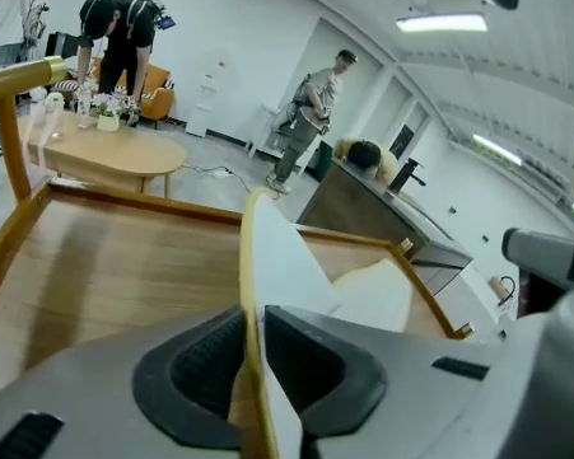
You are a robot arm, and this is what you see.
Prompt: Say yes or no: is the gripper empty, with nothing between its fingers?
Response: No, it's holding something.

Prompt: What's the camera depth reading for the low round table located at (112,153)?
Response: 0.53 meters.

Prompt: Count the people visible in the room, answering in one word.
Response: Three

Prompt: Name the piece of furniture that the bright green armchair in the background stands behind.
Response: The armchair is orange, behind the low wooden table.

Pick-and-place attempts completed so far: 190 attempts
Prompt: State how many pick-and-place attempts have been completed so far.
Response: 190 attempts have been completed so far.

